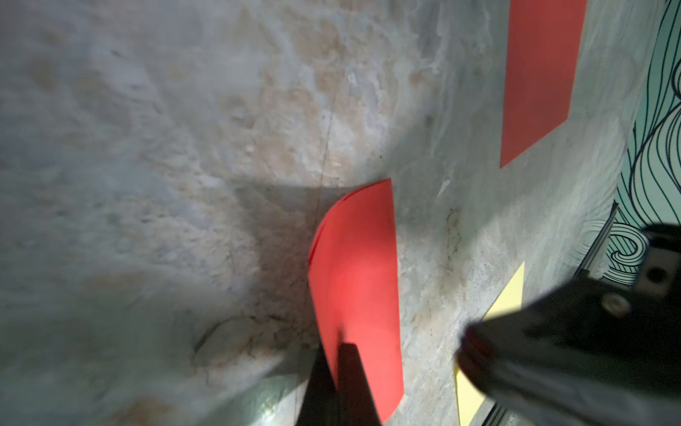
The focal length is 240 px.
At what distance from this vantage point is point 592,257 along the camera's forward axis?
468 millimetres

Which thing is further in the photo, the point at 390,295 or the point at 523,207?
the point at 523,207

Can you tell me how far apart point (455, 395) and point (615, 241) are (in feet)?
2.094

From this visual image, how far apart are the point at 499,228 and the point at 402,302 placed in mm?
105

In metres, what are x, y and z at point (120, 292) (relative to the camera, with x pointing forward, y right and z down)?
(0.054, -0.050, 0.017)

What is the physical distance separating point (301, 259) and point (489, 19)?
0.134m

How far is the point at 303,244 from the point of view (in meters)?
0.081

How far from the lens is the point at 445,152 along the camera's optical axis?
119 millimetres

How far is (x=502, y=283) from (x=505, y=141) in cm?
11.6

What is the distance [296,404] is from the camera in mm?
94

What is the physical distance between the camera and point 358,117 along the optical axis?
0.277 feet

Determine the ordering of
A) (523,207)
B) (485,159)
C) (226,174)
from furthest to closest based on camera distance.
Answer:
(523,207) > (485,159) > (226,174)

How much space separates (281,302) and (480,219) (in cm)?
13.5

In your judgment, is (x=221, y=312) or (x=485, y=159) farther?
(x=485, y=159)

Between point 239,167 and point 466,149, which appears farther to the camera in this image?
point 466,149

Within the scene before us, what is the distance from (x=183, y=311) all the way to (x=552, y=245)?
35.4 cm

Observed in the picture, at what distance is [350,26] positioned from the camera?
0.249 ft

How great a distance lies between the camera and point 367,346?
111 mm

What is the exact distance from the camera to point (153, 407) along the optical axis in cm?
6.3

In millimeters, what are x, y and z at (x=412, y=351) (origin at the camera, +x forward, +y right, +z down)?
(141, 42, 76)

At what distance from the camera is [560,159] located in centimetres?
22.8

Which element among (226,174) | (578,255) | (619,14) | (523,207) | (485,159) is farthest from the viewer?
(578,255)

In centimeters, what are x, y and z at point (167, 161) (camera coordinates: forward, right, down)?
(5.5, -3.9, -1.1)
